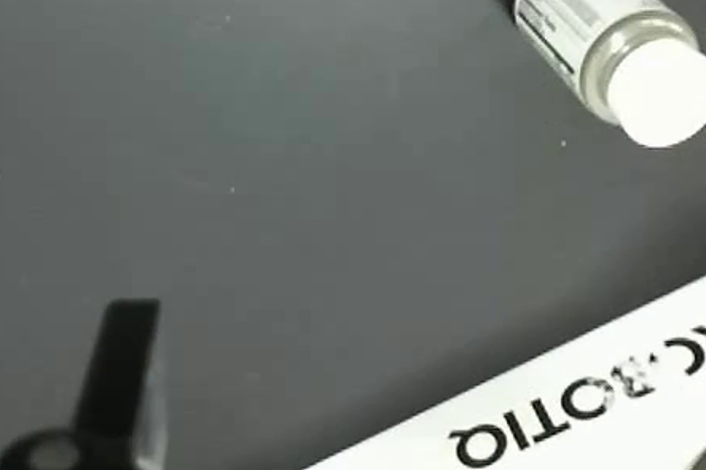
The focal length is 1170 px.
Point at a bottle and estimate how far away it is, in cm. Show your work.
Position in the image: (617, 45)
Endpoints: (574, 90), (662, 2)
Apparent size = √((662 - 574)² + (90 - 2)²) = 124 px
Actual size ≈ 4.8 cm
Depth = focal length × actual size / apparent size = 1170 × 4.8 / 124 = 45.3 cm
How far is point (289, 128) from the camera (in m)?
0.556
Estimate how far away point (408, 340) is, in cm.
64.2
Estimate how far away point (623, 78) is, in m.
0.454
